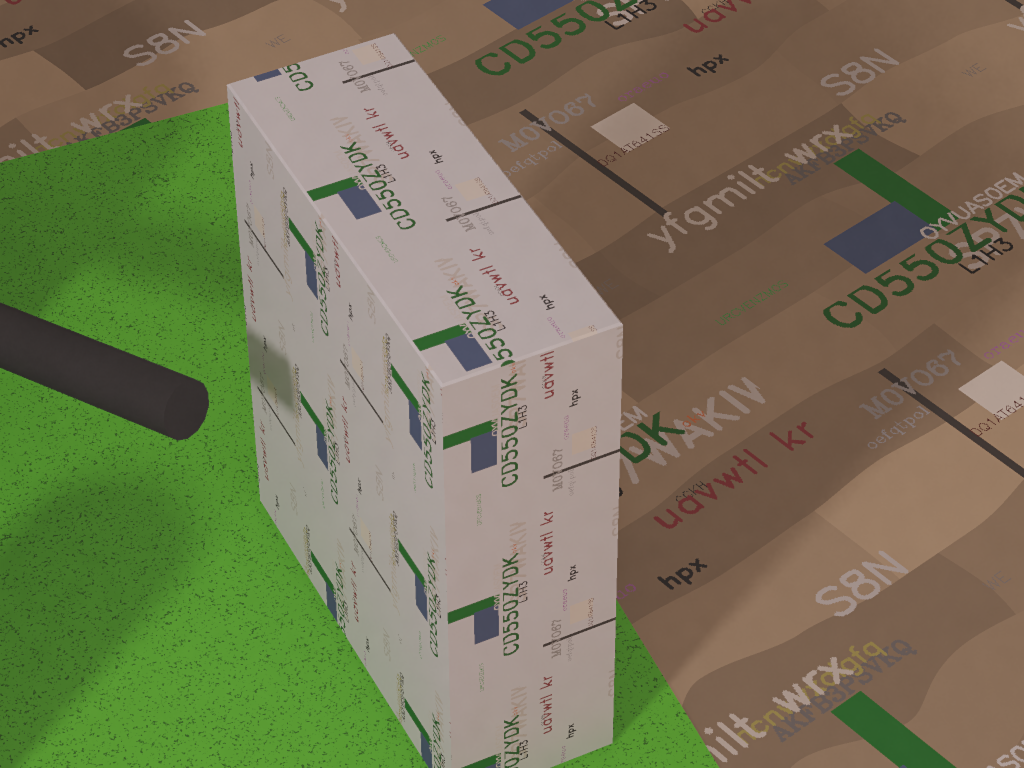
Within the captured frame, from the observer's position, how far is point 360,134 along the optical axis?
1.12 metres

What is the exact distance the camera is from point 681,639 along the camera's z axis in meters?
1.23

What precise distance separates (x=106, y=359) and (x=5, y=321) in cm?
5.0

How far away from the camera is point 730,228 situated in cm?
140.1

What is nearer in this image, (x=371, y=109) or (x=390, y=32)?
(x=371, y=109)

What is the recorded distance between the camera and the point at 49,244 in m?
1.40

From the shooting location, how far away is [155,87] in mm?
1473

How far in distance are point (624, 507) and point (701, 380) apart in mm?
79

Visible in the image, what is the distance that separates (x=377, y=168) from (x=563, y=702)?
0.20 metres

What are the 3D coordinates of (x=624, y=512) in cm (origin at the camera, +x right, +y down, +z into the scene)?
(4.3, 5.0, 128.0)

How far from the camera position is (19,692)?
121.4cm

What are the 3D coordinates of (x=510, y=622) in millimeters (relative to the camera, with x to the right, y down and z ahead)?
(-1, 81, 1122)

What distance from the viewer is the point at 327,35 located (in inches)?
59.03

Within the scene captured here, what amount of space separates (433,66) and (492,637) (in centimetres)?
42.7

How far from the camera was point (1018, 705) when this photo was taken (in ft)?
3.96

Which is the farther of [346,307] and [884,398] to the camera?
[884,398]

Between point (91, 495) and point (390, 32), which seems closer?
point (91, 495)
